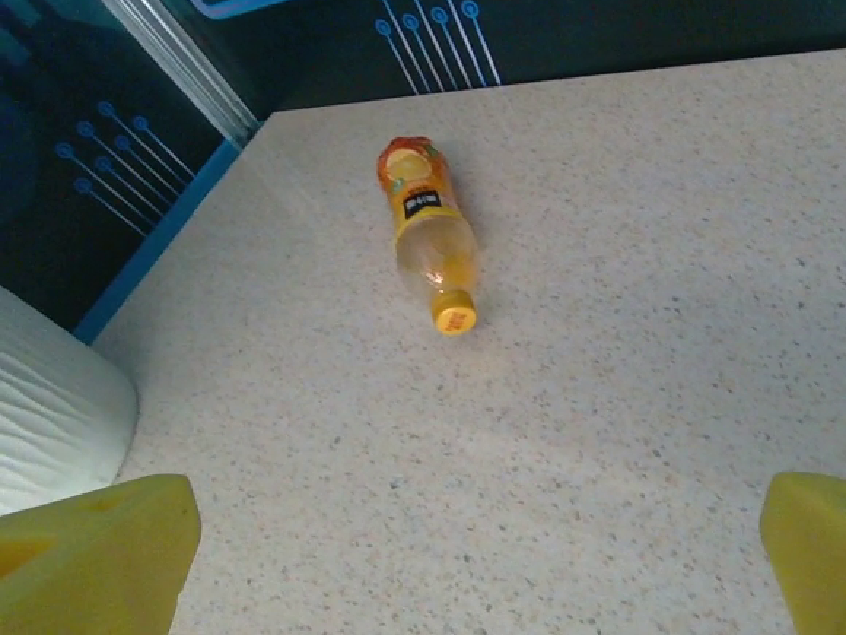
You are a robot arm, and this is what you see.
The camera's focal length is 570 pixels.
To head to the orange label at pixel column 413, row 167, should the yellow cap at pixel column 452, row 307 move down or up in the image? up
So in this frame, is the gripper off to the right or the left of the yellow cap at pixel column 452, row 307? right
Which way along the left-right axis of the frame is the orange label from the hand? left
